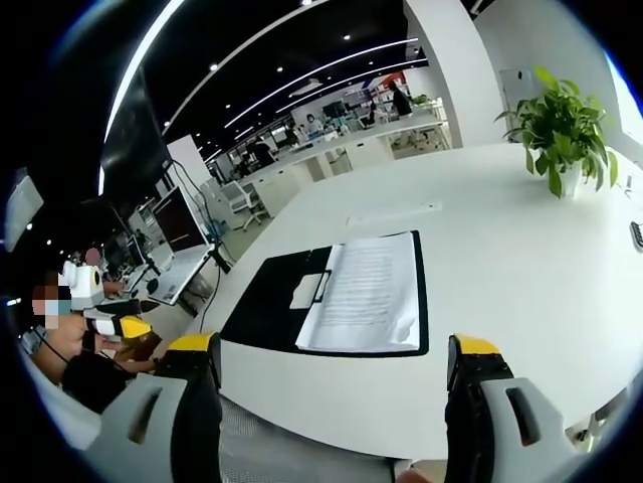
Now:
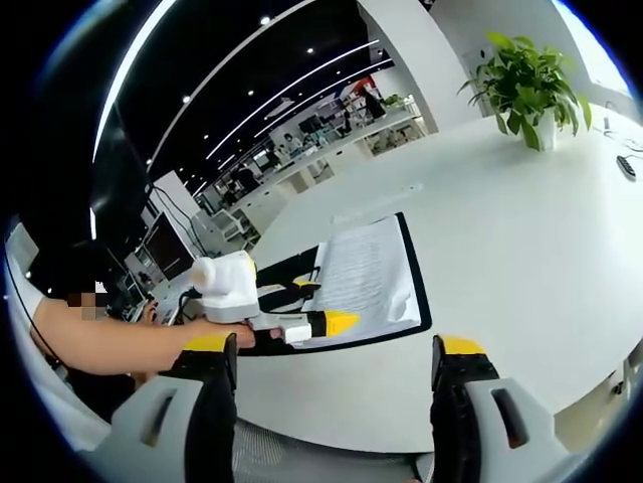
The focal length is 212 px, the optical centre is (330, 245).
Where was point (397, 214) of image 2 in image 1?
[413, 232]
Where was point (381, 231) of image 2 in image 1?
[395, 247]
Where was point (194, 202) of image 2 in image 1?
[205, 168]
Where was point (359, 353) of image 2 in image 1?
[359, 364]
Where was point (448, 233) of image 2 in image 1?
[458, 265]
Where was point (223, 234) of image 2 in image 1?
[231, 206]
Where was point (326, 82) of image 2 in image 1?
[357, 70]
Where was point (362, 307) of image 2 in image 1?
[368, 322]
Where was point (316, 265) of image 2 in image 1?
[328, 268]
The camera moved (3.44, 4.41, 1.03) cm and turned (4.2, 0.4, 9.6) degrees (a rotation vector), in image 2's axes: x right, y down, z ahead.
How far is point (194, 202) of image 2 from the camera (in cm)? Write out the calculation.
Match in image 1: (205, 168)
Lens distortion: too large to triangulate
Estimated depth ≈ 405.5 cm
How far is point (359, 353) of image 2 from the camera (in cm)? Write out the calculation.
Match in image 1: (359, 364)
Lens distortion: too large to triangulate
Estimated depth ≈ 26.5 cm
